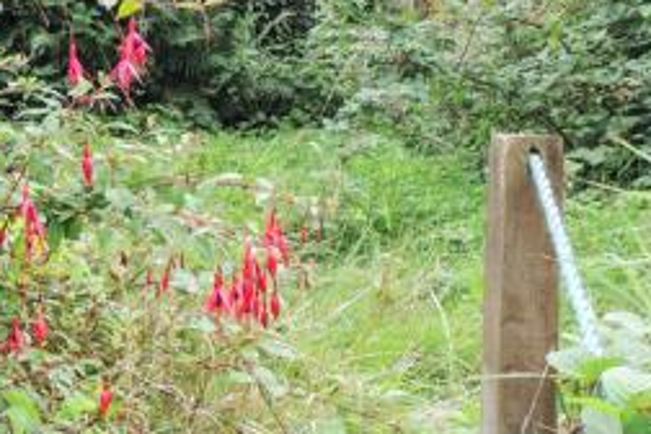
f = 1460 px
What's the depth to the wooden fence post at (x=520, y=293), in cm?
192.6 centimeters
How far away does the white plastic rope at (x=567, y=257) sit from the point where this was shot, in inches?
68.2 inches
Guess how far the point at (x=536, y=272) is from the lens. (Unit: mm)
1922 millimeters
